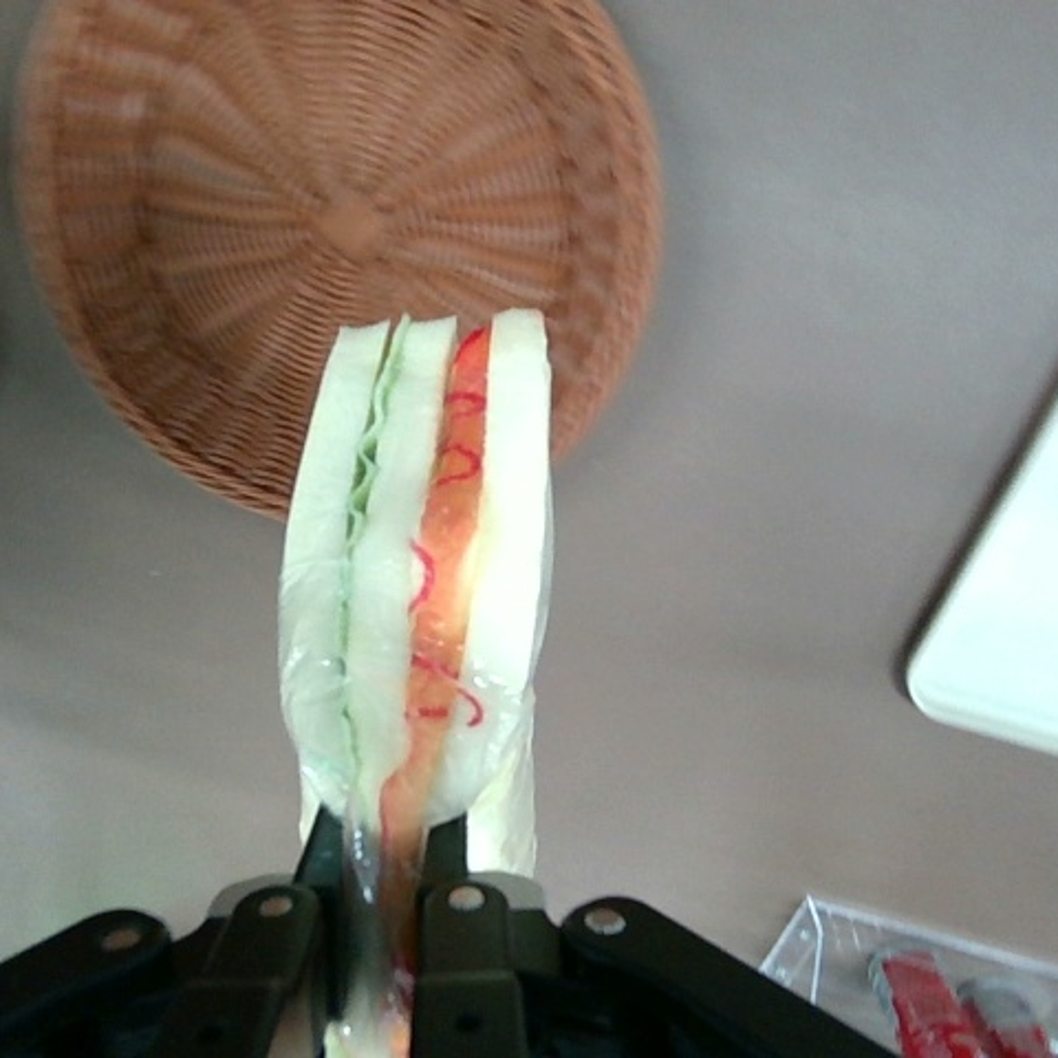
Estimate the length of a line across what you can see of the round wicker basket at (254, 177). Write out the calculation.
Physical size ≈ 29.2 cm
Edges: (34, 257), (657, 257)
Size in the image = 657 − 34 = 623 px
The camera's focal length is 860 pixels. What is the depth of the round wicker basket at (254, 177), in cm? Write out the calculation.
Distance = focal length × physical size / size in the image = 860 × 29.2 / 623 = 40.3 cm
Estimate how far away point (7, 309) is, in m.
0.467
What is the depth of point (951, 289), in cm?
43.7
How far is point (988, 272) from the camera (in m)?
0.432
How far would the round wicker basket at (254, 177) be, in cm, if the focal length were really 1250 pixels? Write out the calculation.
Distance = focal length × physical size / size in the image = 1250 × 29.2 / 623 = 58.6 cm
